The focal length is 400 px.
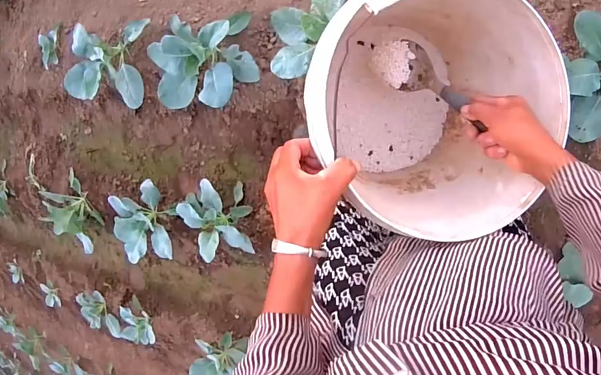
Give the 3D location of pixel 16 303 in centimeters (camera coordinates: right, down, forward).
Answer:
(-208.7, 76.4, 224.8)

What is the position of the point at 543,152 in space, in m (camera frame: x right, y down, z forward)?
(0.256, -0.042, 0.366)

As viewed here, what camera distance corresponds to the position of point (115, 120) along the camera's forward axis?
1509mm

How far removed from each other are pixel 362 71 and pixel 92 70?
97.7 cm

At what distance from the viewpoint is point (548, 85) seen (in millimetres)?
415

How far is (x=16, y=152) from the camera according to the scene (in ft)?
5.604

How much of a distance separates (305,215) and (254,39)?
3.060ft

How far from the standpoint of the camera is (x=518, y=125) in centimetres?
38.7

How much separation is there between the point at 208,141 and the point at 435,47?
962mm

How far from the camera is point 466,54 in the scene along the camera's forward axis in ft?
1.849

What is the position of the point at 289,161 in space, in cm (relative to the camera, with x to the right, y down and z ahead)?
(-1.1, -2.5, 39.2)

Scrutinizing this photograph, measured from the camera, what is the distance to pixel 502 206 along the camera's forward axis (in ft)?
1.458

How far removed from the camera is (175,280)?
1687 mm

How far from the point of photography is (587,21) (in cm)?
75.9

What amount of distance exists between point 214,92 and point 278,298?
2.797ft

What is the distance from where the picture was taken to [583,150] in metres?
0.941
